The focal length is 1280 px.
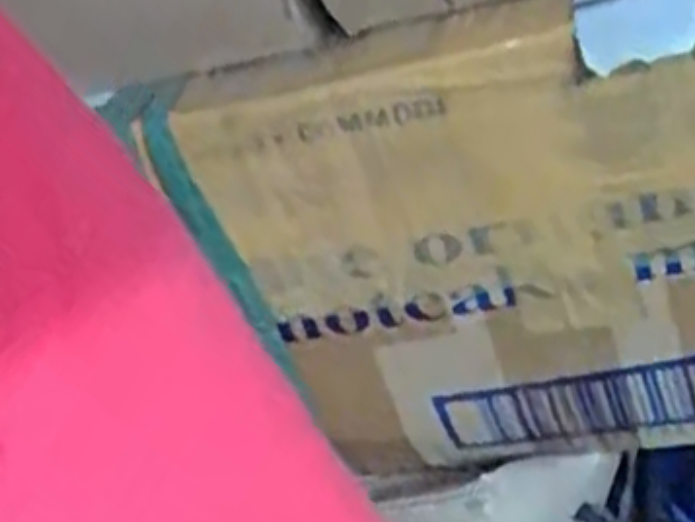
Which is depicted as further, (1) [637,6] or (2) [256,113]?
(2) [256,113]

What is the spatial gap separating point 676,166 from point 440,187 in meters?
0.086

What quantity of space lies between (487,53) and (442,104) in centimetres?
2.7

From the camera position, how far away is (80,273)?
193 mm

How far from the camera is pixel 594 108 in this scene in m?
0.438

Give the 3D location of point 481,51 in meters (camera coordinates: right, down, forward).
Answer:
(0.046, -0.071, 0.433)

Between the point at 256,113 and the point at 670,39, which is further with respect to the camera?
the point at 256,113

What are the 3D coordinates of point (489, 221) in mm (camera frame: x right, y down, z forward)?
(53, -15, 472)

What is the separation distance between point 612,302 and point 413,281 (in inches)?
3.03

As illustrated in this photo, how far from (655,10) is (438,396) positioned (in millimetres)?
200

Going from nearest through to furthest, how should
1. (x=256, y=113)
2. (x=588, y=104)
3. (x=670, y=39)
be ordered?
(x=670, y=39) → (x=588, y=104) → (x=256, y=113)

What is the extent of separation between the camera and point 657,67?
0.415 metres

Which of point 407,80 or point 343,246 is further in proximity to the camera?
point 343,246

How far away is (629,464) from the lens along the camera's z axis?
555mm

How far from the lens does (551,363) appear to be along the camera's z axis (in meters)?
0.506

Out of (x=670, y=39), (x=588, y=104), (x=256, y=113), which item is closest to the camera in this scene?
(x=670, y=39)

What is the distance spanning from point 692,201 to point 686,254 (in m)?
0.026

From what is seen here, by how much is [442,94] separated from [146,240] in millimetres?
252

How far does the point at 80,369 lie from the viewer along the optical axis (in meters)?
0.194

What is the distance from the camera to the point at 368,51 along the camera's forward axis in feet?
1.480

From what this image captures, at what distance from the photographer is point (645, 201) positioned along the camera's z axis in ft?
1.476

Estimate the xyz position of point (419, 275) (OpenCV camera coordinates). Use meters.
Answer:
(0.028, 0.006, 0.494)

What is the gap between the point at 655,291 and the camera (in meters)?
0.477
